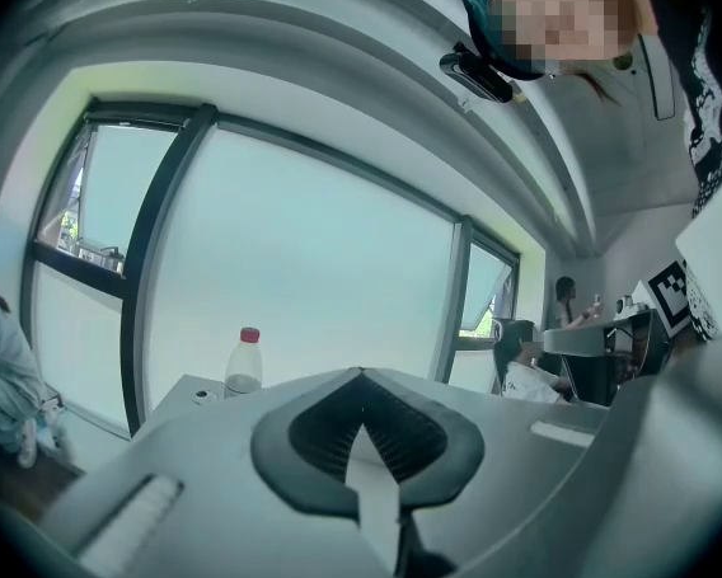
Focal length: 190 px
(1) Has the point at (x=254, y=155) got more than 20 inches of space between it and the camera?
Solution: Yes
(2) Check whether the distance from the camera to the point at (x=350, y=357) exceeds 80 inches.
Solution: No
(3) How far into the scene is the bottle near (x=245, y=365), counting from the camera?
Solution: 10.9 inches
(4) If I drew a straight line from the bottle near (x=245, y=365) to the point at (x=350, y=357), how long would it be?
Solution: 29.5 inches
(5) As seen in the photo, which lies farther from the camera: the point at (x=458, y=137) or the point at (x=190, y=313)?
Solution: The point at (x=458, y=137)
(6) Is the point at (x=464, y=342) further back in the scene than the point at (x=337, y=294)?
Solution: Yes
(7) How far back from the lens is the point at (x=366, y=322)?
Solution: 39.6 inches
